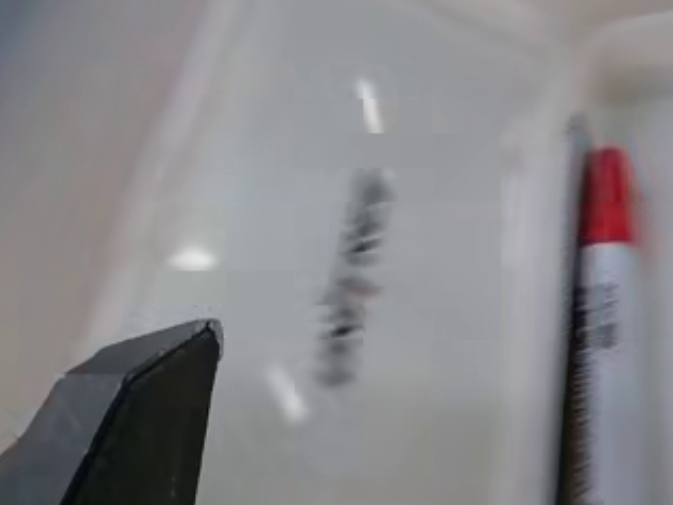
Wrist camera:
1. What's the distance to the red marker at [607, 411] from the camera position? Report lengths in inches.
7.1 inches
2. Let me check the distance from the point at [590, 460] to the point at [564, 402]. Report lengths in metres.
0.014 metres
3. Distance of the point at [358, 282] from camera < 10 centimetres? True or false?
False
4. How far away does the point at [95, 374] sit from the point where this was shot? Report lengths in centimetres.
8.1 centimetres
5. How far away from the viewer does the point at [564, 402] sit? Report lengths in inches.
7.2 inches
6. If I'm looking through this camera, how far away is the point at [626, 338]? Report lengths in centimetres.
18.9 centimetres
